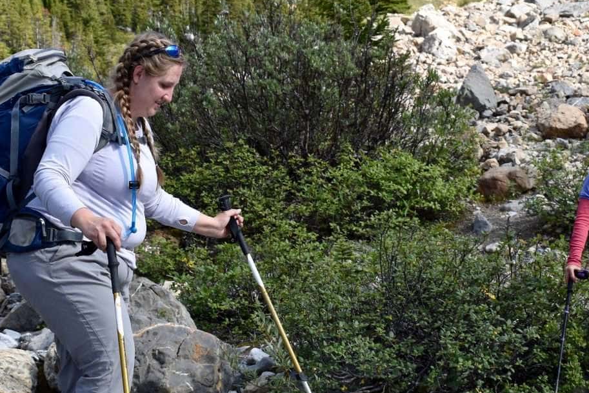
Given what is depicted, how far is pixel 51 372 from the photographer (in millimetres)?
9086

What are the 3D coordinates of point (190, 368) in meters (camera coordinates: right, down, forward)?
(-0.87, 1.44, 8.19)

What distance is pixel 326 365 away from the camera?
25.8ft

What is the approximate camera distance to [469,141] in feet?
49.4

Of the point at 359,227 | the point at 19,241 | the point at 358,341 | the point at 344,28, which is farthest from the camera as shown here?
the point at 344,28

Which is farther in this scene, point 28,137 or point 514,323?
point 514,323

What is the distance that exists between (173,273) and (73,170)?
292 inches

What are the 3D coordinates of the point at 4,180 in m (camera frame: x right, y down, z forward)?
(-1.19, -0.07, 4.00)

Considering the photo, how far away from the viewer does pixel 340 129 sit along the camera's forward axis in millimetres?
14044

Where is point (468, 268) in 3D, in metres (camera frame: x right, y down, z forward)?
(1.43, 0.60, 8.24)

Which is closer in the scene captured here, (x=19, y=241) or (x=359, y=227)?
(x=19, y=241)

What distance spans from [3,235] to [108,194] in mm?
467

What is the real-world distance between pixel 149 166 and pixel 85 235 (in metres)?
0.63

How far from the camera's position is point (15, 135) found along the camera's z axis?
401 centimetres

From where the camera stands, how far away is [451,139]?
14514 mm

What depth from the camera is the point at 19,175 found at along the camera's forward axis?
401cm

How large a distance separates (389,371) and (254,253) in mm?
3059

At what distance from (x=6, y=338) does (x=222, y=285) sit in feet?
8.60

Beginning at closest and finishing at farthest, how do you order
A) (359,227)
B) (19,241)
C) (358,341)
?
(19,241) → (358,341) → (359,227)

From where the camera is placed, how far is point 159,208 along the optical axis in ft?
15.0

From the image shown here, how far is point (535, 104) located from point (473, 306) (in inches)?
394

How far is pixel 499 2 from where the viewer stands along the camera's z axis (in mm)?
27190

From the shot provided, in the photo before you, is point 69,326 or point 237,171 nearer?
point 69,326
